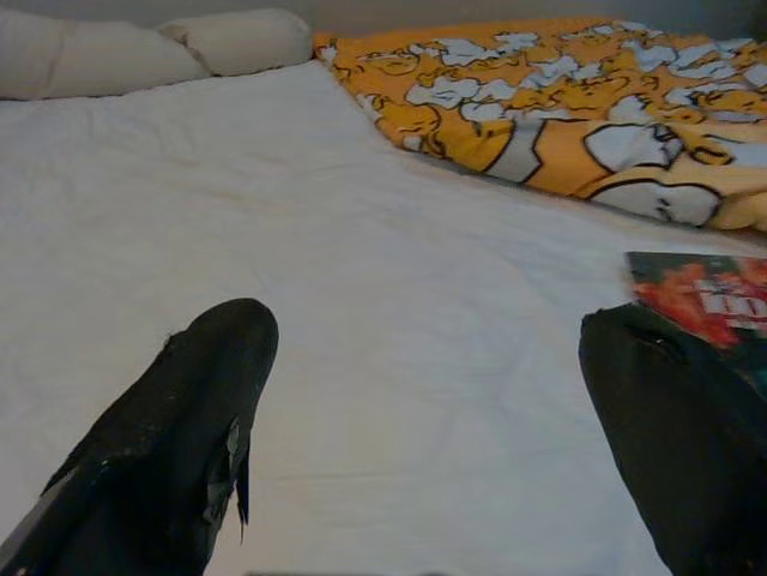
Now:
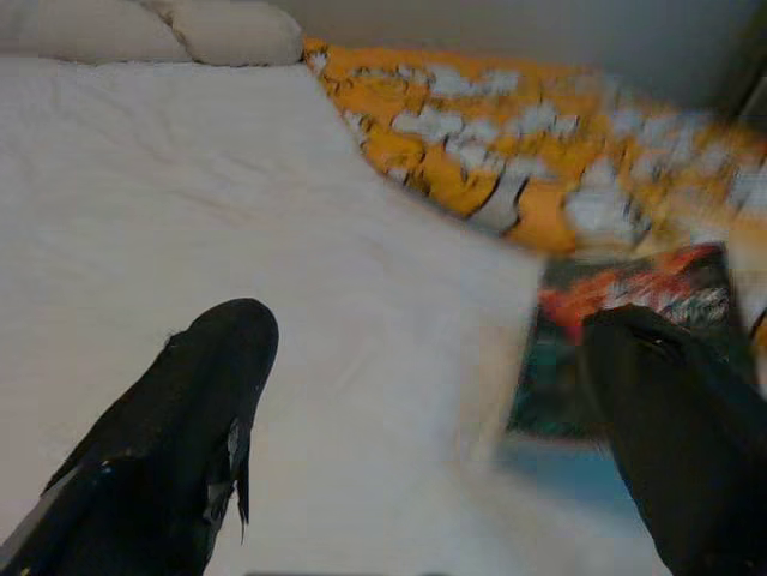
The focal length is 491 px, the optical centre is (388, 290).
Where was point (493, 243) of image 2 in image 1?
[514, 194]
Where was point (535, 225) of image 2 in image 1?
[556, 169]
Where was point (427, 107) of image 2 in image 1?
[440, 77]
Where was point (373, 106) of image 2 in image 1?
[385, 85]
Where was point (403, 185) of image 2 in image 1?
[419, 150]
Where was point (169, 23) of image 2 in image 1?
[185, 44]
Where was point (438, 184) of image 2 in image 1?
[452, 140]
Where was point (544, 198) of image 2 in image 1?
[564, 140]
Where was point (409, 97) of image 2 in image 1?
[421, 72]
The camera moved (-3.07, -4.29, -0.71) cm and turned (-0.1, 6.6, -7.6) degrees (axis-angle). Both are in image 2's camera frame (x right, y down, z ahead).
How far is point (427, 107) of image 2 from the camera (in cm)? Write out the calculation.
In image 1: (440, 77)
Lens distortion: small
Without the rotation = (440, 77) rotated by (0.1, -6.6, 7.6) degrees = (411, 83)
Shift in y = 83 − 107 = -24 px
Pixels from centre = 83 − 290 = -207 px
Depth = (focal length × move down − pixels from centre × move ahead) / shift = (491 × (-4.29) − (-207) × (-0.71)) / (-24) = (-2106.39 − 146.97) / (-24) = -2253.36 / (-24) = 93.9 cm
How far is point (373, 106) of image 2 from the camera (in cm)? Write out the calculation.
In image 1: (385, 85)
Lens distortion: small
Without the rotation = (385, 85) rotated by (0.1, -6.6, 7.6) degrees = (356, 81)
Shift in y = 81 − 106 = -25 px
Pixels from centre = 81 − 290 = -209 px
Depth = (focal length × move down − pixels from centre × move ahead) / shift = (491 × (-4.29) − (-209) × (-0.71)) / (-25) = (-2106.39 − 148.39) / (-25) = -2254.78 / (-25) = 90.2 cm
